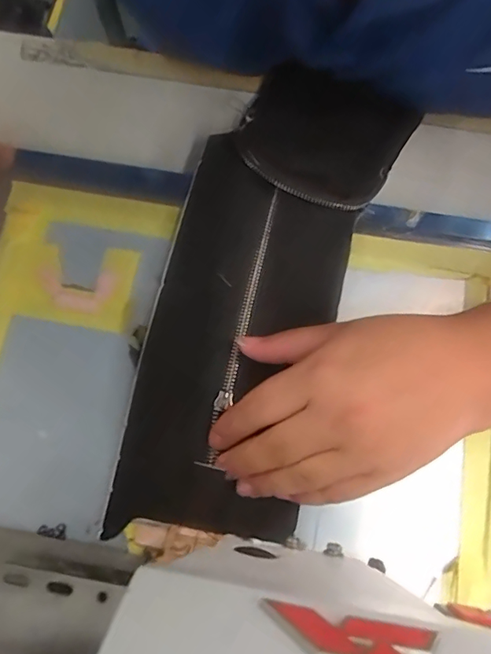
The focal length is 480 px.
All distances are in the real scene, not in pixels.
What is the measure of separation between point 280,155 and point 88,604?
30.3 cm

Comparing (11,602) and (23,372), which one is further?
(23,372)

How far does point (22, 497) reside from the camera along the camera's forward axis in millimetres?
295

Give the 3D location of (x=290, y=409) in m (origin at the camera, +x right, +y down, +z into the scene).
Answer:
(0.024, 0.044, 0.253)

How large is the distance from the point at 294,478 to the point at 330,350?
2.84 inches

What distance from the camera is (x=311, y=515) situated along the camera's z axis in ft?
0.967

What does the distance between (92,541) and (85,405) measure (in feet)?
0.271

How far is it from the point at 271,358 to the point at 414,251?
13.0 cm

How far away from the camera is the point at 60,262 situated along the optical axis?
0.336 m

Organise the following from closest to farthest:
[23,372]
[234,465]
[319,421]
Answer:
[319,421]
[234,465]
[23,372]

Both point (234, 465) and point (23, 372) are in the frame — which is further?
point (23, 372)

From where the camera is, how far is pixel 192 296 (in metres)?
0.318

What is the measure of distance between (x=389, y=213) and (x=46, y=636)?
337 millimetres

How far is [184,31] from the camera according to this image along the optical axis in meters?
0.353

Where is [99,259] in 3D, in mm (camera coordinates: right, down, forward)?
(-103, -47, 336)

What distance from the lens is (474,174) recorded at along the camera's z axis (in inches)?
14.36

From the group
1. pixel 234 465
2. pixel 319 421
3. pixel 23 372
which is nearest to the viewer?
pixel 319 421

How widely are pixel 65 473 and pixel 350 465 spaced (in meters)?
0.174

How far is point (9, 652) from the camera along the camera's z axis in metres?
0.263

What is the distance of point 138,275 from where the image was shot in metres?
0.332

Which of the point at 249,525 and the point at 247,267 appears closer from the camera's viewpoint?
the point at 249,525

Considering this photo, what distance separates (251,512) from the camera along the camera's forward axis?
29.3 centimetres

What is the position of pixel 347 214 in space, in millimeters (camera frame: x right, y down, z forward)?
(70, -77, 329)
